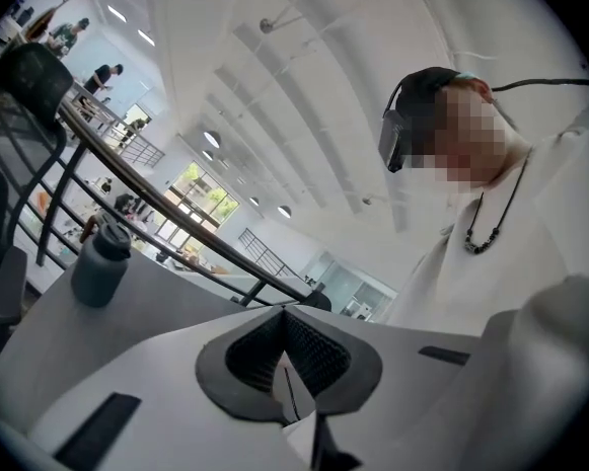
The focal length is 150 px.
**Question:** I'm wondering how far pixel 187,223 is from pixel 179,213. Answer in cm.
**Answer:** My estimate is 6.3 centimeters.

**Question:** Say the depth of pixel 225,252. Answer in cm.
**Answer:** It's about 85.7 centimeters away.

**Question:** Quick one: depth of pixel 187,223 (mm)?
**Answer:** Around 675 millimeters.

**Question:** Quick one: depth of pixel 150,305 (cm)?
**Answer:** Around 37.3 centimeters.

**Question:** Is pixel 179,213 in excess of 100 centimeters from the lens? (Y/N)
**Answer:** N

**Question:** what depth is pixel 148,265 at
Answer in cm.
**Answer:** 50.2 centimeters.

